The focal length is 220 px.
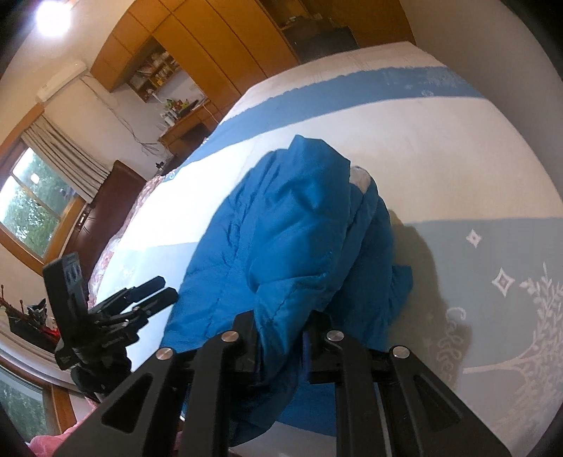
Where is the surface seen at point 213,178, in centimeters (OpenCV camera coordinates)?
(-18.9, -17.2, 55.8)

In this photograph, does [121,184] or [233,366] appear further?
[121,184]

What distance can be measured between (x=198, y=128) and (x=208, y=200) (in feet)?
8.384

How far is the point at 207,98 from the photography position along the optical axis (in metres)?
2.130

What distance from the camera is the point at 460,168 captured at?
0.724ft

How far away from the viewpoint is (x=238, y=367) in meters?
0.066

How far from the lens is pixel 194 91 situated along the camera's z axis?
245.2 centimetres

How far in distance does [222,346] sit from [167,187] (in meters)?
0.850

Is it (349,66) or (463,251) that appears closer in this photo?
(463,251)

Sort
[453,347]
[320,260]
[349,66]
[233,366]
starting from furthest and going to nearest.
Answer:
[349,66] > [453,347] > [320,260] > [233,366]

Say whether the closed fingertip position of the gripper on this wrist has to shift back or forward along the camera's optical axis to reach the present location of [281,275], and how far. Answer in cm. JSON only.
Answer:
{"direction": "back", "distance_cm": 3.2}

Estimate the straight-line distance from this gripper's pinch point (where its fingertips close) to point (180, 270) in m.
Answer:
0.358

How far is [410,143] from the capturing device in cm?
28.8

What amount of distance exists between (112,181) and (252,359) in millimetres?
2931

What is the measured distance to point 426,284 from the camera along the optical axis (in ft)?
0.608

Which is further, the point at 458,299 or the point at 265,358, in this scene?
the point at 458,299

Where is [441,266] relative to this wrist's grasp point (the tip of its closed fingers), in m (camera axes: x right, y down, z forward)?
(0.169, -0.008, 0.055)

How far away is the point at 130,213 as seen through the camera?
206.1cm

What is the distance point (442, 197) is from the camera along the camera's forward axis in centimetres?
21.9

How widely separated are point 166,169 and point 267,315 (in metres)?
2.983

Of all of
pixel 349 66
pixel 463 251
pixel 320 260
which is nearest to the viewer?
pixel 320 260

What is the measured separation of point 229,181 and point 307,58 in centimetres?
146.3

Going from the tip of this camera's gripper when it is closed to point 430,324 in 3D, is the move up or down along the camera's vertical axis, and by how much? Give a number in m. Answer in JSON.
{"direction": "down", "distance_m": 0.046}

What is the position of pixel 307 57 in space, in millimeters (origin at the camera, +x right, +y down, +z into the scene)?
(188, -1388, 1198)

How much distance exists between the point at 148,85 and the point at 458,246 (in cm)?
374.4

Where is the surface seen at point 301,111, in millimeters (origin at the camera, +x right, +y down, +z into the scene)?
(52, -364, 532)

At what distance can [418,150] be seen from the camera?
273mm
